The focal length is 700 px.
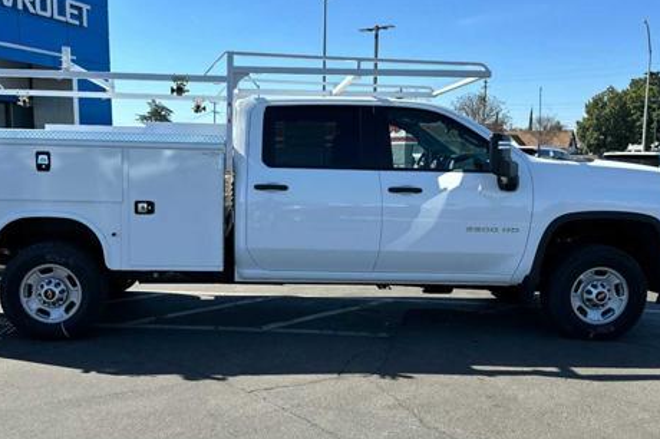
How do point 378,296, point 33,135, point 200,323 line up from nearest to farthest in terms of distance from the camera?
point 33,135
point 200,323
point 378,296

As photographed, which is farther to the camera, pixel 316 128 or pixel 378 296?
pixel 378 296

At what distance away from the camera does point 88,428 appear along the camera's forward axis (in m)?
4.15

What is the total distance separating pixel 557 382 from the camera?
5.28 m

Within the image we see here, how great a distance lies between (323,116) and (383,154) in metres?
0.62

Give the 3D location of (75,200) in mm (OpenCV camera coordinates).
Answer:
(-2151, -164, 5796)

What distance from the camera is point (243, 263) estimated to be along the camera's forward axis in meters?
6.09

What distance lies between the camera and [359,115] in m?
6.17

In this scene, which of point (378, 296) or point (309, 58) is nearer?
point (309, 58)

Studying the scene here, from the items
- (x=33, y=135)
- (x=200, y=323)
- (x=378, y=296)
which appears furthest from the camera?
(x=378, y=296)

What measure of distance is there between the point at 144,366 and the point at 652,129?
265 ft

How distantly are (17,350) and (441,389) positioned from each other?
3.50 metres

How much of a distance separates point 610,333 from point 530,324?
2.79 feet

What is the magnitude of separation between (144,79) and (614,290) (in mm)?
4561

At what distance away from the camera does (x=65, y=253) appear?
19.3 feet

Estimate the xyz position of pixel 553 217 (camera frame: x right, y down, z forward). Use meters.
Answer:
(1.90, -0.02, 6.15)

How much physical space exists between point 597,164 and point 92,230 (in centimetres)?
444

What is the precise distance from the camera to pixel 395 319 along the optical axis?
23.4 ft

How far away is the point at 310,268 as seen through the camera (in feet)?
20.2

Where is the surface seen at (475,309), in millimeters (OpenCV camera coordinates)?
(1588, 983, 7784)

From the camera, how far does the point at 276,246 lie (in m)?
6.02

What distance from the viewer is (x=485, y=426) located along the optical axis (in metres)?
4.37

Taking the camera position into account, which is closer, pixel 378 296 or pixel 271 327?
pixel 271 327
